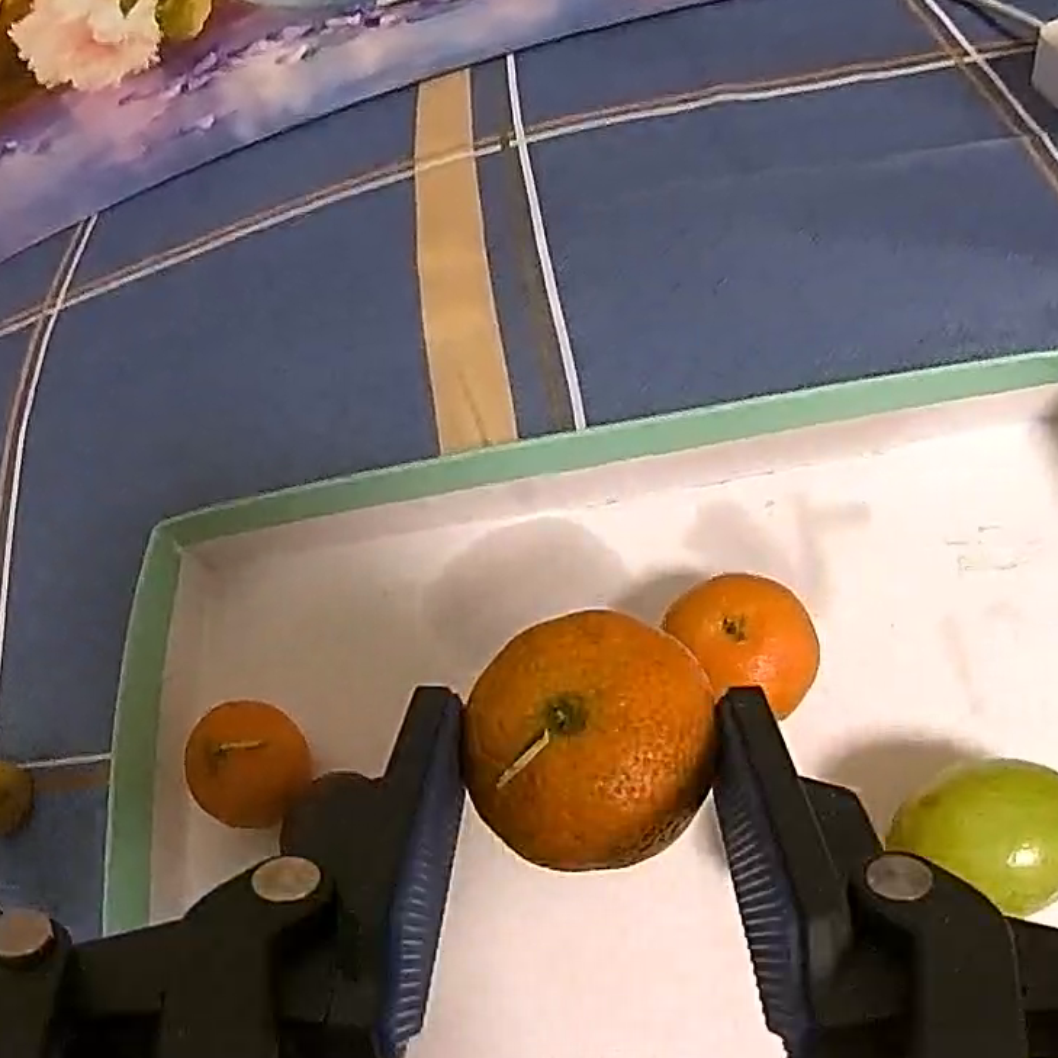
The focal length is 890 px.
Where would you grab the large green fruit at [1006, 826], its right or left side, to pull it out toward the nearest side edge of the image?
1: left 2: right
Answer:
2
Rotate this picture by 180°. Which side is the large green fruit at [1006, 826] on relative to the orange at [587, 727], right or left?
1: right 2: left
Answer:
2
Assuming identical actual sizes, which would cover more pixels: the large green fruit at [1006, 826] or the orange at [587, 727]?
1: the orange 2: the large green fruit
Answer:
1
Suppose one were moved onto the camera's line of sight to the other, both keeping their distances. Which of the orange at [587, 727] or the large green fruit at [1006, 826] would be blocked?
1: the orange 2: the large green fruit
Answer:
2
